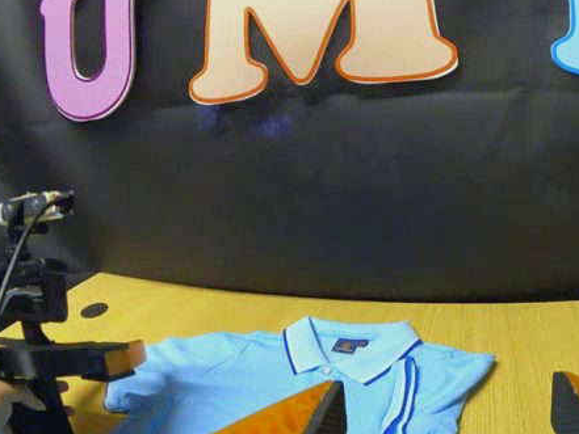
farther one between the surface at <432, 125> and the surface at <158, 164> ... The surface at <158, 164>
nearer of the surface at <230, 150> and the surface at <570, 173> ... The surface at <570, 173>
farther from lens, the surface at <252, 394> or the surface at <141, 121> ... The surface at <141, 121>
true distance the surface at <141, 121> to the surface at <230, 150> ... 162 mm
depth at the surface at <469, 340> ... 447 mm
